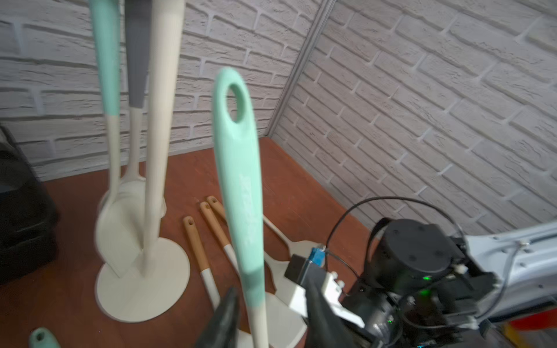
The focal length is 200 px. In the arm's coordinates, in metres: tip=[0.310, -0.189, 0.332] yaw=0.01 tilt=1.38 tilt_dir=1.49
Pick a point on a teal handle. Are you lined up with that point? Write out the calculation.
Teal handle: at (111, 86)
Where the gripper would land if it went straight down: (259, 305)
Error right in the picture ~ -0.138 m
Error up in the picture ~ 0.117 m
Picture right, in the arm's axes = (cos(yaw), sin(yaw)) = (cos(0.01), sin(0.01)) = (1.000, 0.010)
Picture up, in the arm's axes = (-sin(yaw), cos(yaw)) = (-0.010, 1.000)
Move = error right * picture right + error up * picture up = -0.138 * (1.000, 0.010) + 0.117 * (-0.010, 1.000) = (-0.139, 0.116) m
Goal = tip + move = (0.310, -0.189) + (-0.139, 0.116) = (0.171, -0.073) m
Length of the move = sqrt((-0.139)**2 + 0.116**2) = 0.181 m
Lined up (within 0.02 m)? 0.181 >= 0.02, so no
